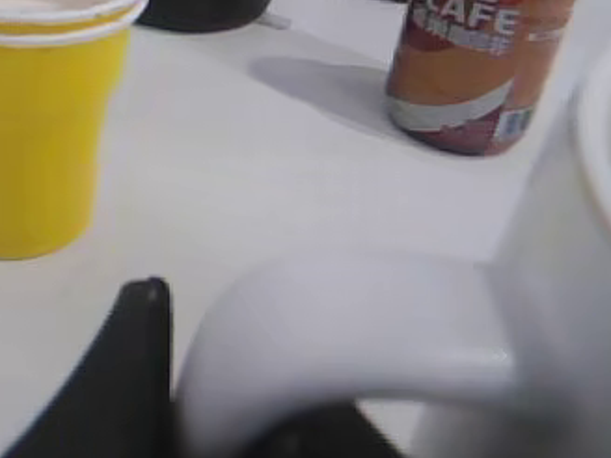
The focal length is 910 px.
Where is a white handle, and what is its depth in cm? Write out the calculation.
Pixel: (310, 334)
Opposite edges: (180, 450), (487, 285)
Span in the image = sqrt((487 - 180)^2 + (450 - 285)^2) = 349 px
Real span ≈ 3.2 cm
Distance from the camera = focal length * real span / span in the image = 910 * 3.2 / 349 = 8.3 cm
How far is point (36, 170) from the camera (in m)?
0.251
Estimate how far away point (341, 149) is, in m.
0.341
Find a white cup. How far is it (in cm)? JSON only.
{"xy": [591, 377], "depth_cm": 7.3}
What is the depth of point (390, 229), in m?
0.301
